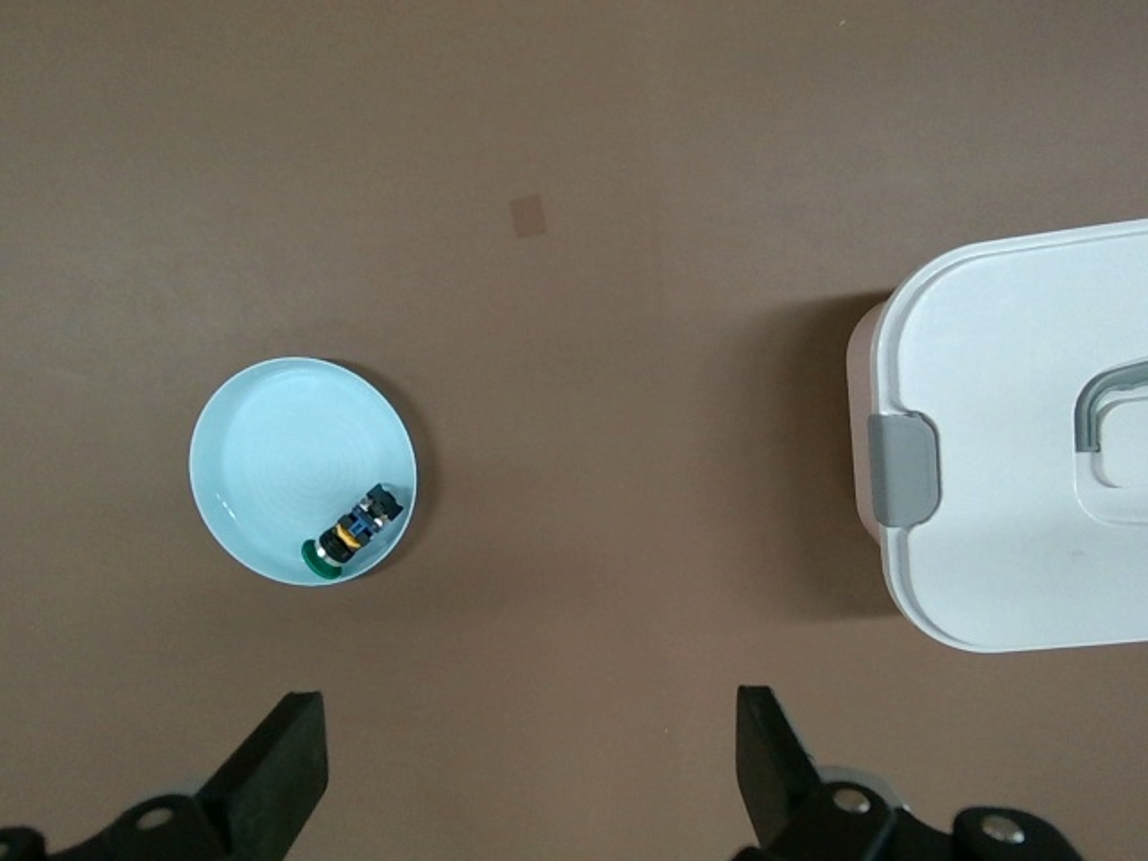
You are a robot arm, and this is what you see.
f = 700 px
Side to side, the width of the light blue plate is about 18.2 cm.
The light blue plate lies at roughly 56.0 cm from the camera.
